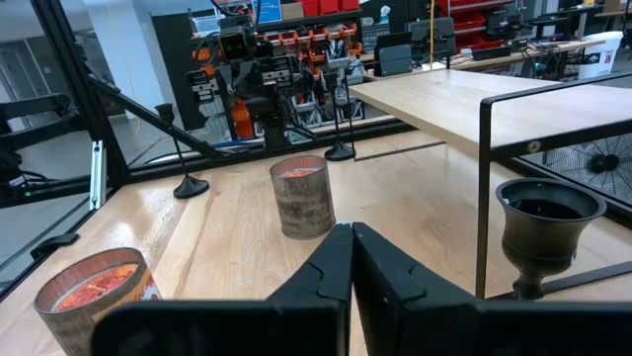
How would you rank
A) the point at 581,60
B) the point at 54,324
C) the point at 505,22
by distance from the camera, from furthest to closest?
the point at 505,22 > the point at 581,60 > the point at 54,324

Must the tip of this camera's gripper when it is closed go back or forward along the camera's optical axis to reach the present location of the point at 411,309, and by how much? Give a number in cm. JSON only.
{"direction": "back", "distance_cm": 5.5}

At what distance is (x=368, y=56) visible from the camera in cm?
245.6

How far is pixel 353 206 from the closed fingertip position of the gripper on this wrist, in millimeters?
374

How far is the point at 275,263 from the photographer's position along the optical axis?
0.380m

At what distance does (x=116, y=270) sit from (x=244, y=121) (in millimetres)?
2544

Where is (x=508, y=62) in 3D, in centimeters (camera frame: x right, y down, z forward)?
(138.8, -85.0, 230.0)

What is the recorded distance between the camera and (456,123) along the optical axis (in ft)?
0.947

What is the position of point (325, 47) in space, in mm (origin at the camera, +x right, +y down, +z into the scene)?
(53, -914, 2211)

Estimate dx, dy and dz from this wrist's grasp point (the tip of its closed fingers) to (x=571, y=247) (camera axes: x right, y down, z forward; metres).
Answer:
(0.078, 0.005, 0.001)

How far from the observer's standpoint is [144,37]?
13.399 feet

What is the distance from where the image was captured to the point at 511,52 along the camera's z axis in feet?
7.815

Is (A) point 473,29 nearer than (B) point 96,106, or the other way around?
(B) point 96,106

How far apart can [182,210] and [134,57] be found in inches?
177.32

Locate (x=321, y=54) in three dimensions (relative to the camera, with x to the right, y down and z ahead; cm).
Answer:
(2.6, -87.7, 223.9)

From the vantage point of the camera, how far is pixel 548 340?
35 millimetres

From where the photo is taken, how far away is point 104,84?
64.1cm

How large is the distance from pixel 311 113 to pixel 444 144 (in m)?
1.797

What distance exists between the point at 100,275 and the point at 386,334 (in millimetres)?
279

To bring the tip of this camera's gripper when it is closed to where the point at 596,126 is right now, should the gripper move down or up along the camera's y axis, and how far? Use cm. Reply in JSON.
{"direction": "up", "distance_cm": 5.8}

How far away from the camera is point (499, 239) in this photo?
0.359 metres

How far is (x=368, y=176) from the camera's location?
1.869 feet

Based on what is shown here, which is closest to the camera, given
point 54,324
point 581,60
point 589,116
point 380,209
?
point 54,324

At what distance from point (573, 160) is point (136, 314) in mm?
2078

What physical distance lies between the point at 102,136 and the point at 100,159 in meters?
0.051

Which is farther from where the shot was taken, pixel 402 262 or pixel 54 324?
pixel 54 324

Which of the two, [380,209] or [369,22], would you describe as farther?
[369,22]
